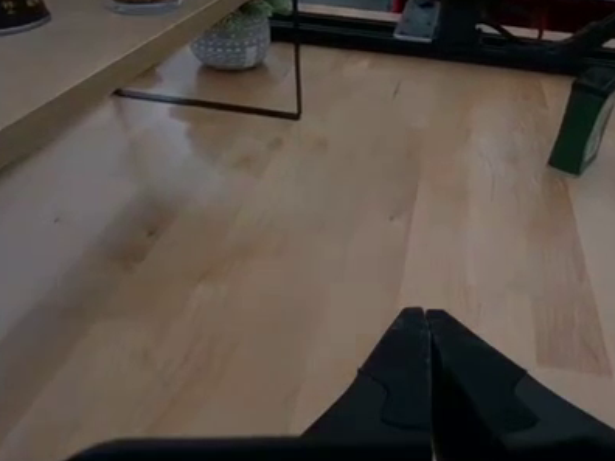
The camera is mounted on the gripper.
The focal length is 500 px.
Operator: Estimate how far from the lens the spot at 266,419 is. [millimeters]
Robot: Around 259 mm.
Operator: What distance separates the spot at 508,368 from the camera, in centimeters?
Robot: Around 7.2 cm.
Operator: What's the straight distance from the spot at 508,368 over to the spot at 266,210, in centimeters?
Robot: Around 33.4 cm.
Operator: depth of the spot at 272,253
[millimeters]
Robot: Around 359 mm.
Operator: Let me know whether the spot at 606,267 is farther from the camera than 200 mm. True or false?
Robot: True.
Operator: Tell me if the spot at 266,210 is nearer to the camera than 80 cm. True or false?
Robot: True.
